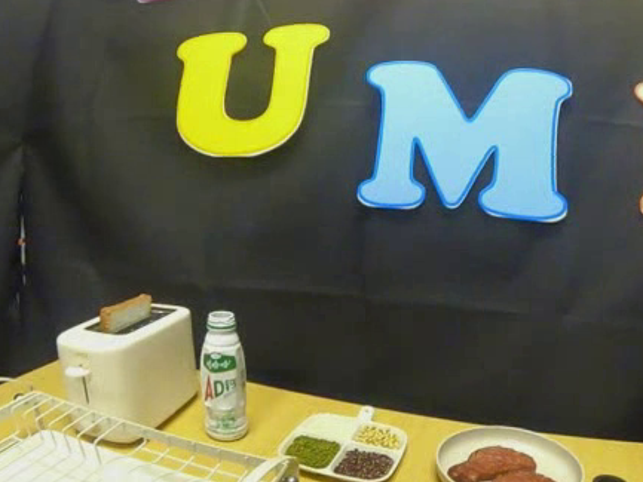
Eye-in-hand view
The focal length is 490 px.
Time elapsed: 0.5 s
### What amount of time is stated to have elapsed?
0.5 s

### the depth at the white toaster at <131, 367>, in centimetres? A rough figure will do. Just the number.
58

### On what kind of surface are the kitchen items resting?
The items are resting on a light yellowish-brown tabletop.

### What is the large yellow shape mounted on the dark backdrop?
It is a decorative cut-out of the letter U.

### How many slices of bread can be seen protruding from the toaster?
One slice of bread is visible in the toaster.

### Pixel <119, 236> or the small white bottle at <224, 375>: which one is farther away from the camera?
pixel <119, 236>

